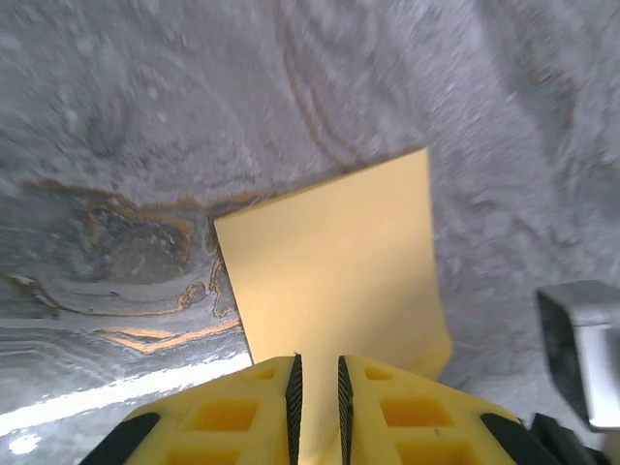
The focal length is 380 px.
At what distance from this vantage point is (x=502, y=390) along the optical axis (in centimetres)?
23.4

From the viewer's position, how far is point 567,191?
0.236 m

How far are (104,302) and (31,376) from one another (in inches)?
0.99

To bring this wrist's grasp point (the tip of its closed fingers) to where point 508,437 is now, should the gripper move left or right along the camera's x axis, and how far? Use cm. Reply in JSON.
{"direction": "right", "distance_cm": 2.8}

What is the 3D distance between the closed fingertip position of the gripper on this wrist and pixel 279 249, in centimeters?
5.2

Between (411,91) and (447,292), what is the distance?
0.097 m

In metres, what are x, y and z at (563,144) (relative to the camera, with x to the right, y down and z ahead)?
(0.148, -0.053, 0.225)

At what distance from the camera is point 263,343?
0.448ft

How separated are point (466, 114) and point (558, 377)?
11.6 centimetres

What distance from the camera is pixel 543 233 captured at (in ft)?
0.753

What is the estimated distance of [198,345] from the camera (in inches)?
4.85

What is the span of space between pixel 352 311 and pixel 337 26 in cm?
10.7

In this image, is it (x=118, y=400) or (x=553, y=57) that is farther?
(x=553, y=57)

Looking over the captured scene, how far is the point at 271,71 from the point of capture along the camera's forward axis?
12.1 cm

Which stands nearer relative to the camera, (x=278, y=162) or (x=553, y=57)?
(x=278, y=162)

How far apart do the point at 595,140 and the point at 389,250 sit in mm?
184

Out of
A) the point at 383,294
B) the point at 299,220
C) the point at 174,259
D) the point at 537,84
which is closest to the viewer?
the point at 174,259

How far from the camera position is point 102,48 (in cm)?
9.6

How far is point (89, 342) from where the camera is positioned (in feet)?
0.347

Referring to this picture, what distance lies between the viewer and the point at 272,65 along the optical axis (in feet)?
0.397

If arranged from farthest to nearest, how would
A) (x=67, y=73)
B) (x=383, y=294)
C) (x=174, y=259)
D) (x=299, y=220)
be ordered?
(x=383, y=294) > (x=299, y=220) > (x=174, y=259) > (x=67, y=73)

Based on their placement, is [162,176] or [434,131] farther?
[434,131]

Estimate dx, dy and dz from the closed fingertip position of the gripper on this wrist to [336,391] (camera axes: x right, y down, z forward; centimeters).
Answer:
(0.8, 3.2, 6.7)

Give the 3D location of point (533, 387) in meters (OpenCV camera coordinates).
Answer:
(0.149, 0.105, 0.256)

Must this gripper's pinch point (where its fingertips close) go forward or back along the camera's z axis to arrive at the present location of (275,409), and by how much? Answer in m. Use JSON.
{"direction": "back", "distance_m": 0.028}

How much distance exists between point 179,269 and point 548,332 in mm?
137

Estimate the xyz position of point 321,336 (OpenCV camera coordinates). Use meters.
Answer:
(0.003, 0.041, 0.150)
